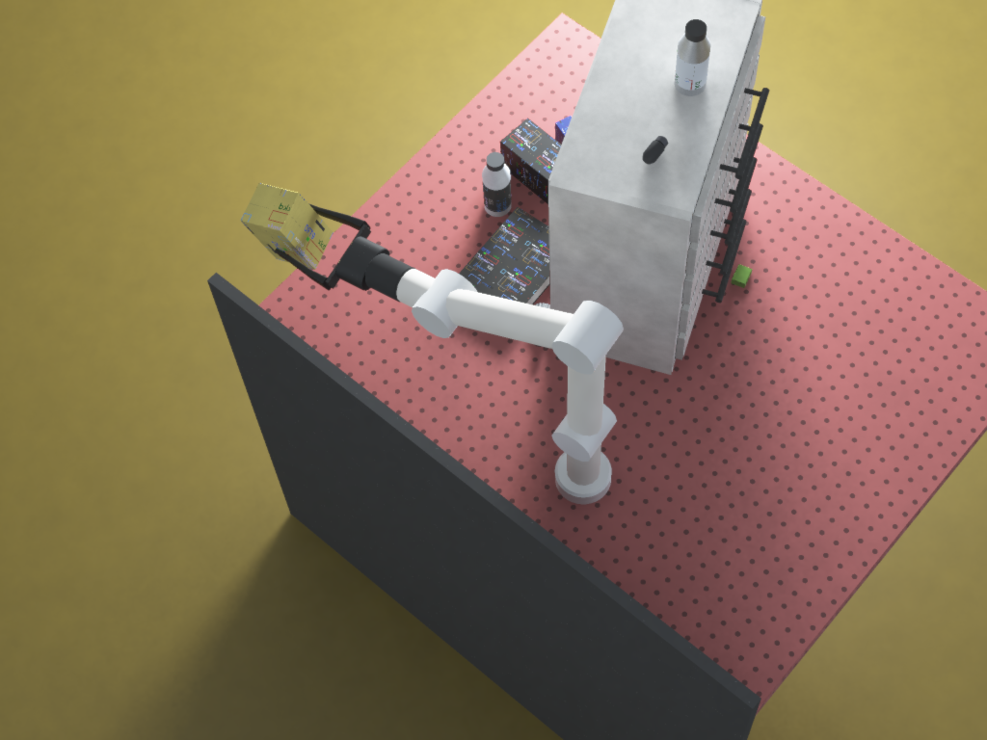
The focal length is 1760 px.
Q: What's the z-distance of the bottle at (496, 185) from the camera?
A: Somewhere near 2.92 m.
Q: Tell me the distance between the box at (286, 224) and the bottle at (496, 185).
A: approx 0.45 m
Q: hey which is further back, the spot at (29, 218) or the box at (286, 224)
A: I'd go with the spot at (29, 218).
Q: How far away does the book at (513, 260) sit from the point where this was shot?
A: About 2.93 m.
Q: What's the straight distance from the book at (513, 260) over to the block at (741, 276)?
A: 0.38 m
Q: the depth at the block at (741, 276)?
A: 2.92 m from the camera.
